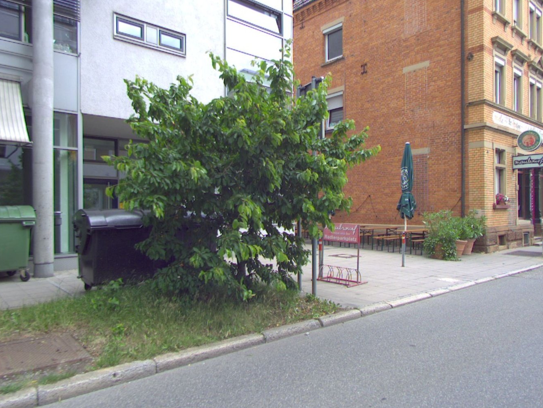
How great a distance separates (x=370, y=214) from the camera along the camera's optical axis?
1824 centimetres

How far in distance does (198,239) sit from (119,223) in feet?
5.34

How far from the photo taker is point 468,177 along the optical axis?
15182mm

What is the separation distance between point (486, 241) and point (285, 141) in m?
12.0

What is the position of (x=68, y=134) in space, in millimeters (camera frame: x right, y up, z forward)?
(-4992, 1647, 9722)

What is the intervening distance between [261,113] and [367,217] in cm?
1369

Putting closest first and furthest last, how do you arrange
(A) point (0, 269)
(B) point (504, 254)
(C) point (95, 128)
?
(A) point (0, 269) → (C) point (95, 128) → (B) point (504, 254)

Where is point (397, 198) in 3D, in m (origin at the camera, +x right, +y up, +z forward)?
(5.20, 0.22, 17.27)

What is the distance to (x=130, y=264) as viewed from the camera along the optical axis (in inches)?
267

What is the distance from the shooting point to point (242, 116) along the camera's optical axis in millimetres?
5400

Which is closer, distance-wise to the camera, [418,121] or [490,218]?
[490,218]

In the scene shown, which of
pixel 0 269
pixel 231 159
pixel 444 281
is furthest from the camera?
pixel 444 281

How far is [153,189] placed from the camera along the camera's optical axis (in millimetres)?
5159

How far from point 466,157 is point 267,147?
12.2 m

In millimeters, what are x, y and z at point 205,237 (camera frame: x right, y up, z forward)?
(-963, -457, 5807)

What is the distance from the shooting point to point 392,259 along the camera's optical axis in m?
12.3

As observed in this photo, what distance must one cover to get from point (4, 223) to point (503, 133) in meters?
16.3

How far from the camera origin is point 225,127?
5.46 m

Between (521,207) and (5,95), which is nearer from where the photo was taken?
(5,95)

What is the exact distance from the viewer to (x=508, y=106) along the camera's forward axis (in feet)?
52.3

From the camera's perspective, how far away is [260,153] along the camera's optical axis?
5.30 metres

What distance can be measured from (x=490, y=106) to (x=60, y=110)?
45.9 ft

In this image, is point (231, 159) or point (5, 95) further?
point (5, 95)
